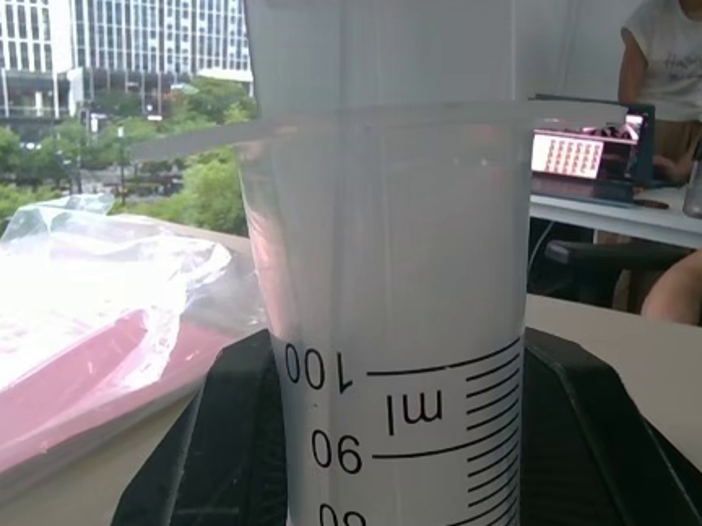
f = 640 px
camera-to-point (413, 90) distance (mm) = 70
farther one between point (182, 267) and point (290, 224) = point (182, 267)
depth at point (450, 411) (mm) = 72
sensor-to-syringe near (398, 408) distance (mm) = 72
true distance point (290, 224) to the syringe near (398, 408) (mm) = 24
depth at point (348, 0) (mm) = 70
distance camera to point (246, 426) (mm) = 68
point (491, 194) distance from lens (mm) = 72
